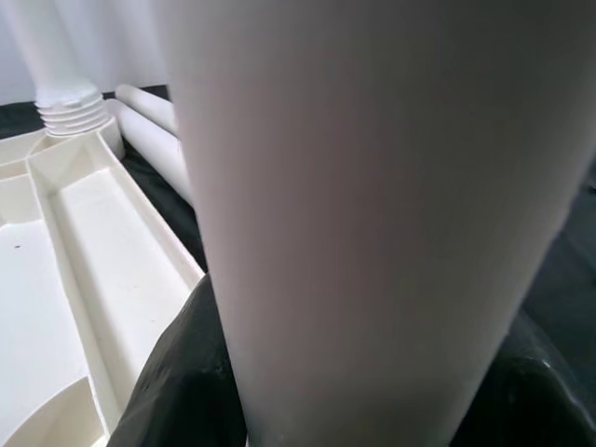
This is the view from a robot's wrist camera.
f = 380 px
Input: In this picture, how far from the camera is the point at (406, 122) (millimetres)? Format: JSON
Output: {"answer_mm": 42}
Input: depth of the point at (309, 113)
Give it in millimetres. Format: JSON
Output: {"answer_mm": 42}
Input: Of the point at (49, 220) and the point at (360, 295), which is a longer way from the camera? Format: JSON
Output: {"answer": "point at (49, 220)"}
Input: What is the distance between the camera and the point at (324, 289) (millimetres)? Format: JSON
Output: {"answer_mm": 53}
Input: What's the 3D distance the point at (360, 295) to the point at (49, 220) (millimetres)? Format: JSON
Output: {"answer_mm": 272}
Input: How much distance separates the camera from the point at (543, 197) (millimetres)? Format: JSON
Output: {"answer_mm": 47}
